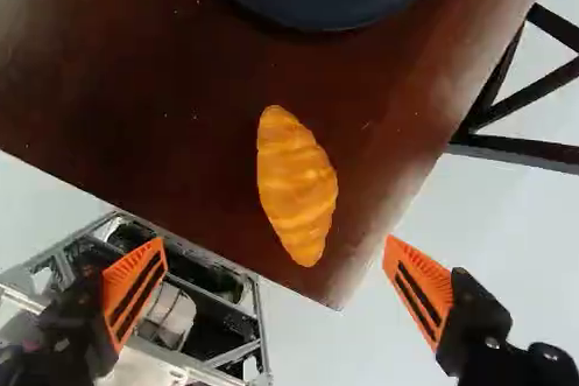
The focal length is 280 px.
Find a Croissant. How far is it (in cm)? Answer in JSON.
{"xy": [298, 184], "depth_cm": 22.1}
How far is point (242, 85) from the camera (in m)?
0.245
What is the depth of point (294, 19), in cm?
22.7
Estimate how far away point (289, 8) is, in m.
0.229
